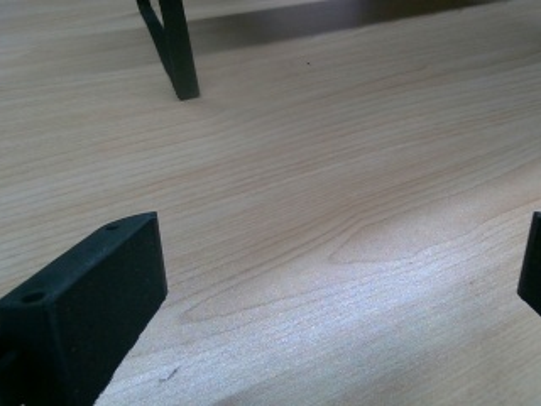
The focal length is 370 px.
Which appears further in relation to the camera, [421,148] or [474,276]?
[421,148]

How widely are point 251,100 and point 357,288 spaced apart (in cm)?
13.7

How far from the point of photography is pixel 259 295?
0.142 m

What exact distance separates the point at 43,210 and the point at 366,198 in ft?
0.480

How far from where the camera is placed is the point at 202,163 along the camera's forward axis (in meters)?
0.191

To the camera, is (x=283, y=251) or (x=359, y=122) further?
(x=359, y=122)

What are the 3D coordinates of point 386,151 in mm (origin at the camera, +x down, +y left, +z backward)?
(-28, -63, -196)

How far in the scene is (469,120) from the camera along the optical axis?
21.2 cm

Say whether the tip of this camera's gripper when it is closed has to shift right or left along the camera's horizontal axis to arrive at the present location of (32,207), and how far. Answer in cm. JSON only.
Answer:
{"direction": "left", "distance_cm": 12.5}

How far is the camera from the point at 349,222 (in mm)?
164

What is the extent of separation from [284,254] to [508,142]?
0.485 feet

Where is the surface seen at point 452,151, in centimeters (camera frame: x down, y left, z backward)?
(-2.8, -10.0, -19.4)

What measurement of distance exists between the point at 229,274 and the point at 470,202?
119mm

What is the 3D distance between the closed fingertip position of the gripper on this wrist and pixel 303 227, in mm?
51

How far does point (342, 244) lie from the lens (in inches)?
6.16

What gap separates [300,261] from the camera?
0.497 ft

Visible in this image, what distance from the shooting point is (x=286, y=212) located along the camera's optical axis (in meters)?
0.169

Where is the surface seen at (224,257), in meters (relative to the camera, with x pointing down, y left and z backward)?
(0.023, 0.019, -0.154)

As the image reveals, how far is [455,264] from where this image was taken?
0.483ft

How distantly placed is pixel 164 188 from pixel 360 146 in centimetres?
10.4

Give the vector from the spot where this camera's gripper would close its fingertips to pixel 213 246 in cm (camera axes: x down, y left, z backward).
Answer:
(1.1, 4.4, -4.6)

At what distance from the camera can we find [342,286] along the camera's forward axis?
14.3 centimetres

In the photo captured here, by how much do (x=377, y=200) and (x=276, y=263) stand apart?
59 mm

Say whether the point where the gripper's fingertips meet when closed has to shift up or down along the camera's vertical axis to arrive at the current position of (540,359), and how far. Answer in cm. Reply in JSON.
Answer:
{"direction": "down", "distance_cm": 4.8}
